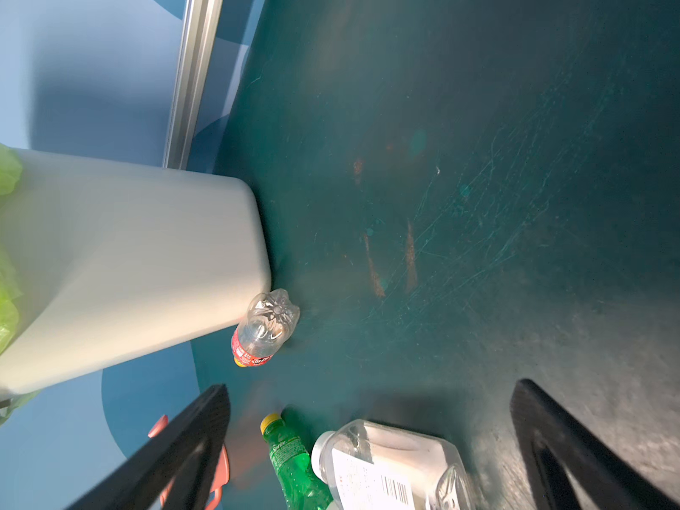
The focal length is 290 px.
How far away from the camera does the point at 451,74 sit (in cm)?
18.2

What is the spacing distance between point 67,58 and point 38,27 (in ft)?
0.114

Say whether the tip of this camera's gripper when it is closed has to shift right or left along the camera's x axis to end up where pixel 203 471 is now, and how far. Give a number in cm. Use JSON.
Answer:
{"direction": "left", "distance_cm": 4.8}

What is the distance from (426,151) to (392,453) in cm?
21.5

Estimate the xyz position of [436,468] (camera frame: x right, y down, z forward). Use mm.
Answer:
(68, 137, 202)

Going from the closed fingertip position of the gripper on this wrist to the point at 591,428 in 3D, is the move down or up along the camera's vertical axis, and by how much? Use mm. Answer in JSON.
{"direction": "down", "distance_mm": 42}

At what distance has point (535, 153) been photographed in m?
0.150

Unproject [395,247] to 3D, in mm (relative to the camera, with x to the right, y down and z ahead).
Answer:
(48, -6, 237)

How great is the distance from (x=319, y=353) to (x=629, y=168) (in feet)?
1.010

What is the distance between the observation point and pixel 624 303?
0.129 meters

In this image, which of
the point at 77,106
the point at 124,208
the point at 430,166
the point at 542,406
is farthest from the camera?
the point at 77,106

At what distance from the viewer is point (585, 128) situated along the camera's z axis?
13.1 cm

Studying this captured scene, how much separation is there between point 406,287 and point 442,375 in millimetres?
67

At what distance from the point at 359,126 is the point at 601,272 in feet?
0.668

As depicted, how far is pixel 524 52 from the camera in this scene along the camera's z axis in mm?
147

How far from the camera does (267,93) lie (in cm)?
38.5

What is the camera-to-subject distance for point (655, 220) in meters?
0.116

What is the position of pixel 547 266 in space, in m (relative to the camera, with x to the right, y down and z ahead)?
(0.117, 0.006, 0.152)

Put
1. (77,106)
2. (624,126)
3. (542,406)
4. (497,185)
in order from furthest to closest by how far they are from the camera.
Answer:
(77,106)
(497,185)
(624,126)
(542,406)

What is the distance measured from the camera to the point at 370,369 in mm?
278

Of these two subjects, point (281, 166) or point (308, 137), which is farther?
point (281, 166)

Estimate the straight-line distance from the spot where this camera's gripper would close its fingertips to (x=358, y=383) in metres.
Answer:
0.211

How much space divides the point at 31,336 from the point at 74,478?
678 millimetres

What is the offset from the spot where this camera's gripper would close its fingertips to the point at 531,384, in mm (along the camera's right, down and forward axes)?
(51, -7, -13)

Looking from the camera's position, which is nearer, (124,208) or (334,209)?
(334,209)

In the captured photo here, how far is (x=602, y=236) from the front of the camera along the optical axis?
132 mm

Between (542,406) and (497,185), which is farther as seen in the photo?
(497,185)
